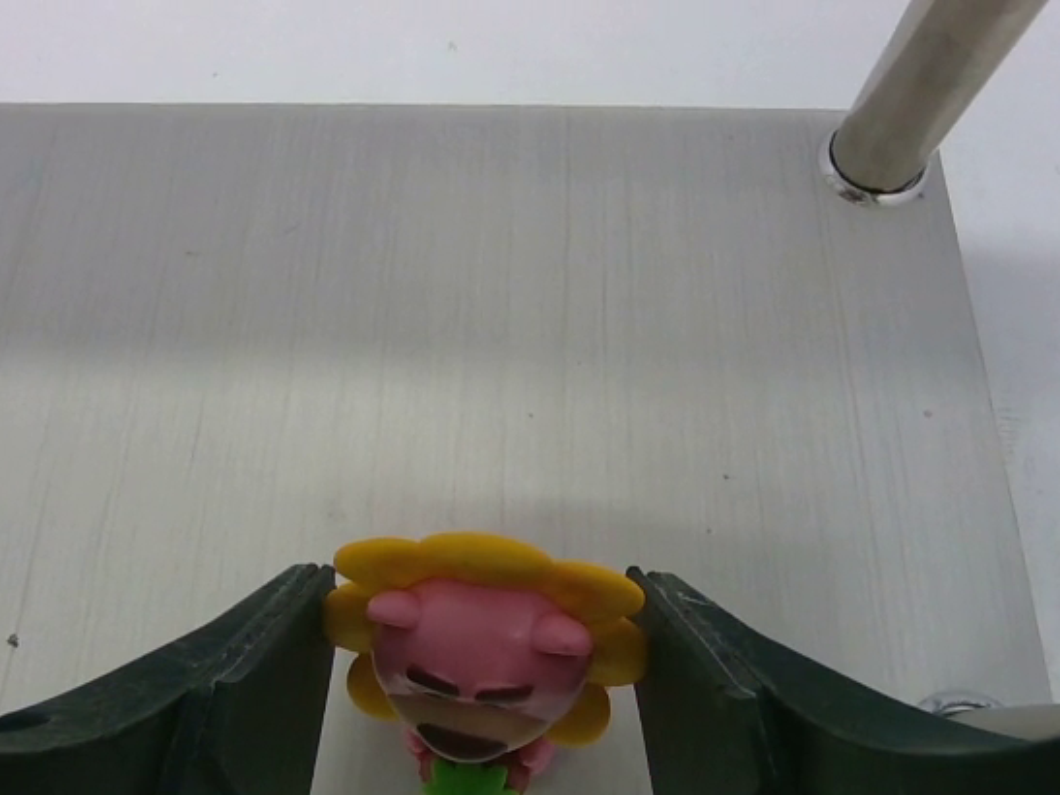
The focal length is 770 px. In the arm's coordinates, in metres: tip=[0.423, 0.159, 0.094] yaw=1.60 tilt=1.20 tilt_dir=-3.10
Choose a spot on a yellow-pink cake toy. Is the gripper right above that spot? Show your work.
Yellow-pink cake toy: at (489, 679)
Going straight down, the gripper lands at: (473, 559)
Offset right in the picture ≈ 0.003 m
Offset up in the picture ≈ -0.024 m
Picture right, in the arm's axes = (cos(yaw), sin(yaw)) = (cos(1.60), sin(1.60)) = (-0.029, 1.000)
Picture up, in the arm's axes = (-sin(yaw), cos(yaw)) = (-1.000, -0.029)
Move = offset right × picture right + offset up × picture up = 0.003 × (-0.029, 1.000) + (-0.024) × (-1.000, -0.029) = (0.024, 0.004) m
Goal = tip + move = (0.423, 0.159) + (0.024, 0.004) = (0.447, 0.163) m
Distance to move = √(0.024² + 0.004²) = 0.024 m
Lined up (within 0.02 m)? 0.024 ≥ 0.02, so no
